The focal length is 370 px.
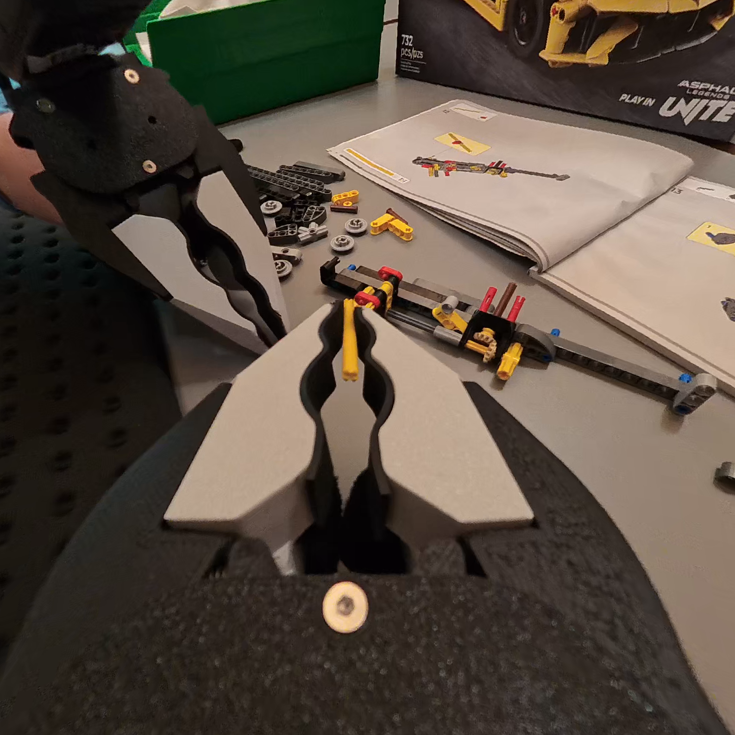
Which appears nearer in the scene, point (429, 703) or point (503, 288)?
point (429, 703)

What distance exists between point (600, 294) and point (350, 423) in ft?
0.582

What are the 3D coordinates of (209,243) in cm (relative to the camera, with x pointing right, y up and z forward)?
(-9.3, 7.3, 20.9)

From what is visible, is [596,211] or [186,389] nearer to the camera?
[186,389]

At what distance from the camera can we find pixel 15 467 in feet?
0.542

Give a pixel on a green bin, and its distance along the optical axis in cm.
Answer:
(264, 45), 38.9 cm

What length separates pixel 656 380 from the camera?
19.8 centimetres

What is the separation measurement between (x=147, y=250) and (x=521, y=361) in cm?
20.6

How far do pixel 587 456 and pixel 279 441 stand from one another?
162mm

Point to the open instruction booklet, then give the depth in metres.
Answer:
(533,194), 0.295 metres

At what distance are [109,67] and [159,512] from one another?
20.6 cm

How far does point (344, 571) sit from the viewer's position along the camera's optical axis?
6.20 inches

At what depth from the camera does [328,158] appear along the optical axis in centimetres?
36.9

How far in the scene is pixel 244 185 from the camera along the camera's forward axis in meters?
0.199

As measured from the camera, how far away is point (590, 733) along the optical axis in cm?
4.3

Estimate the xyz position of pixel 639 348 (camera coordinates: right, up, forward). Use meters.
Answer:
(0.153, 0.011, 0.219)

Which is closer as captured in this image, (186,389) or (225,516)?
(225,516)

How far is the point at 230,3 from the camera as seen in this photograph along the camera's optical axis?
35.4 cm

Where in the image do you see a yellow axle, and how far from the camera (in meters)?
[349,341], 0.128 meters

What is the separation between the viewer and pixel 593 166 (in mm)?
317
